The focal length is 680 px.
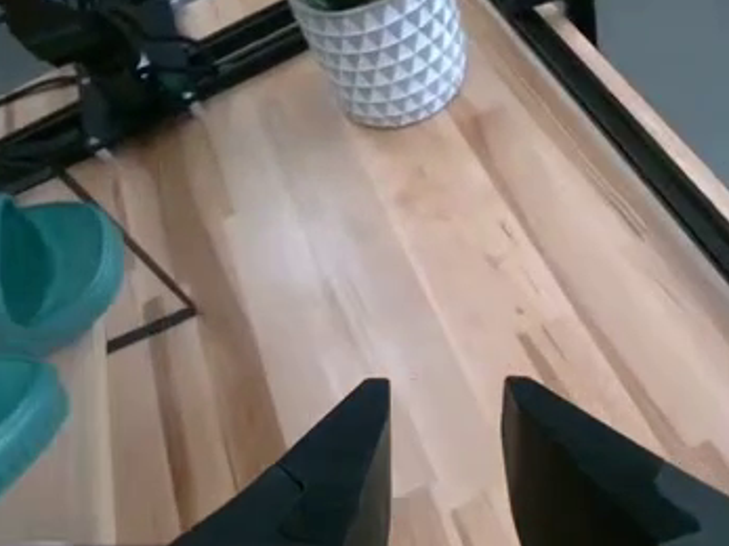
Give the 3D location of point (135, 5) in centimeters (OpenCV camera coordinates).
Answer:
(-25.1, -29.4, 76.1)

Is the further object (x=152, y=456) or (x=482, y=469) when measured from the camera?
(x=152, y=456)

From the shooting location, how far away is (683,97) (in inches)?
66.57

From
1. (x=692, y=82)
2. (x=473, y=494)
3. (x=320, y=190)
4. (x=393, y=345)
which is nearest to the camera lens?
(x=473, y=494)

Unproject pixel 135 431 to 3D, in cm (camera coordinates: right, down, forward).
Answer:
(-17.7, 12.3, 53.0)

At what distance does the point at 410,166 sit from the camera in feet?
1.978

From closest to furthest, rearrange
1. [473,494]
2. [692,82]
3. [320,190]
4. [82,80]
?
1. [473,494]
2. [320,190]
3. [82,80]
4. [692,82]

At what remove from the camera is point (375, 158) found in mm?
622

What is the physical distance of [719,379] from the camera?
16.70 inches

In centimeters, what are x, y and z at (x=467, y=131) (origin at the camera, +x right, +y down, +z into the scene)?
(9.2, -12.6, 60.7)

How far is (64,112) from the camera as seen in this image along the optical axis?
2.565ft

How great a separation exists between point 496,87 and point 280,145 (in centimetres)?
21.2

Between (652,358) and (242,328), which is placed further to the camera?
(242,328)

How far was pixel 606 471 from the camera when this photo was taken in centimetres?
7.1

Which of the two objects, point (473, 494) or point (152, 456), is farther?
point (152, 456)

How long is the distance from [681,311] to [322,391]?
0.258 meters

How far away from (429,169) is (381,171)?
44mm

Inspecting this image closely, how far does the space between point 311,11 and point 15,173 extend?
1.269ft

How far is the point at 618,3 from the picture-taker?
1950 millimetres

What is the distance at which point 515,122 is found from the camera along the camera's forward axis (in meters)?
0.597

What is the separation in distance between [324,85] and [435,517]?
0.449m

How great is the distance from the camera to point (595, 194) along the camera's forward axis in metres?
0.529

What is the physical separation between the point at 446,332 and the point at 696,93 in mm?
1499
